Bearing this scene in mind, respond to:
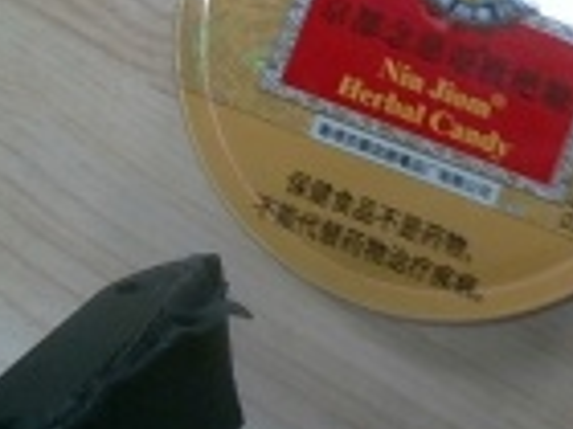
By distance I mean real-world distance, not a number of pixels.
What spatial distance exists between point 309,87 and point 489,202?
0.027 m

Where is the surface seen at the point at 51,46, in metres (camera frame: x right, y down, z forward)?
(-0.034, -0.025, 0.148)

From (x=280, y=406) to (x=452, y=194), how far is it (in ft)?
0.155

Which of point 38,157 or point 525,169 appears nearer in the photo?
point 525,169

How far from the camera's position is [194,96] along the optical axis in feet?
0.387

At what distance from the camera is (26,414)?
2.78 inches

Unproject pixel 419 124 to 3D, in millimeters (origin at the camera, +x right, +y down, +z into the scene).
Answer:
(17, -11, 111)

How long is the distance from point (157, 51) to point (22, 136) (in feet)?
0.080

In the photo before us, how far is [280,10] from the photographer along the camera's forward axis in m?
0.116

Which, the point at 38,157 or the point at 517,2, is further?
the point at 38,157

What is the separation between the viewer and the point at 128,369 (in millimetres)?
77

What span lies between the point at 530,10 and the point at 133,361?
0.064 m

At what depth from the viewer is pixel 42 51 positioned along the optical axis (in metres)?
0.149

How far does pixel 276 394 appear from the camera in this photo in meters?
0.138

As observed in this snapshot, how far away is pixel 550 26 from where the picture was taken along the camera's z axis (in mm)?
107

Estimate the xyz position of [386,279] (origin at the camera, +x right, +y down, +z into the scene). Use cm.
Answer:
(1.3, 0.8, 11.1)

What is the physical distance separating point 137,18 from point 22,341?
5.2 centimetres

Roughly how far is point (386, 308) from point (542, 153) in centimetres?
2.7

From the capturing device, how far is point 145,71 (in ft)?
0.474

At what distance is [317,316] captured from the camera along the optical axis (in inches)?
5.39
